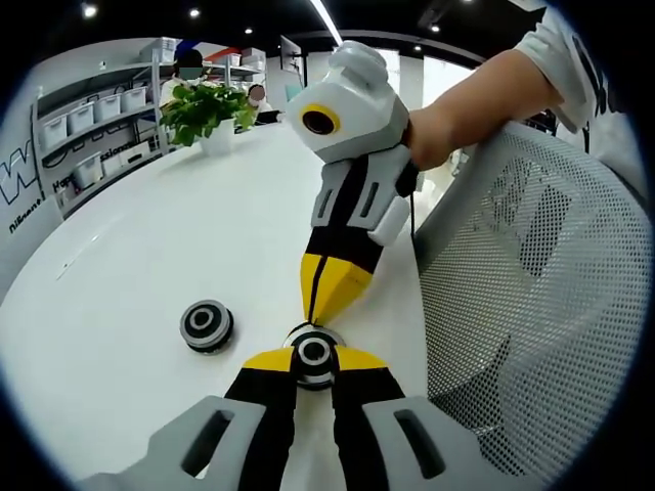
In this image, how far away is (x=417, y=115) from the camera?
15.7cm

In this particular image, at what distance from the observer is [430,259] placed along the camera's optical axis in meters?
0.24

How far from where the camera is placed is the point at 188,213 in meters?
0.31

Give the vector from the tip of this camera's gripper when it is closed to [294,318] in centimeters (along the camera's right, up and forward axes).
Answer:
(-2.6, 0.4, 4.7)

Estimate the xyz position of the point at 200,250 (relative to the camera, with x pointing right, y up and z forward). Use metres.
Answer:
(-0.147, -0.001, 0.231)

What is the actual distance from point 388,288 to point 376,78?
169 mm

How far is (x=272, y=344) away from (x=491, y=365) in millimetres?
168

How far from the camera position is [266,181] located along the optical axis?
397 millimetres

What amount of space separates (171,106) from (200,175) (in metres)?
0.37

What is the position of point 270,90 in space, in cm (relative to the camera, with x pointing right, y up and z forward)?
(-125.6, 381.0, 407.9)

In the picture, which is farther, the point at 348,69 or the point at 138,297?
the point at 138,297

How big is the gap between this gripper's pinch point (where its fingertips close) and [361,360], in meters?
0.03

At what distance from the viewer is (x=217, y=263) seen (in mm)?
212

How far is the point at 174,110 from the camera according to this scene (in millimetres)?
487

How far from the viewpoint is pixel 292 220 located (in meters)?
0.28

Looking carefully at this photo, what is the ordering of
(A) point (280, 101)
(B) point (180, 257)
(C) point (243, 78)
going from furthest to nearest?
(A) point (280, 101)
(C) point (243, 78)
(B) point (180, 257)

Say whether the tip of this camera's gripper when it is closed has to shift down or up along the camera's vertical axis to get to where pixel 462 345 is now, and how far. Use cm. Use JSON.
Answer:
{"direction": "down", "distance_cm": 2.2}

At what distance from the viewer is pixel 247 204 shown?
0.32 meters

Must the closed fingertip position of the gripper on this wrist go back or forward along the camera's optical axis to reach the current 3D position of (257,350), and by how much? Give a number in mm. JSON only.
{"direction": "forward", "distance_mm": 23}

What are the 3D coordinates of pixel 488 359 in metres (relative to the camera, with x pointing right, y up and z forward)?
(0.126, -0.084, 0.114)

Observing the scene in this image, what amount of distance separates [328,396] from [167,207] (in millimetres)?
418

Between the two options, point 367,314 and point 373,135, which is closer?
point 373,135

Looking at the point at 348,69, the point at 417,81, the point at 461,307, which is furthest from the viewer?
the point at 417,81

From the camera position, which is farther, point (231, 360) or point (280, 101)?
point (280, 101)

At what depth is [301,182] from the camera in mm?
385

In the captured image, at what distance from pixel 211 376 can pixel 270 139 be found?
0.91 metres

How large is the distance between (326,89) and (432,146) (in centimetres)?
11.1
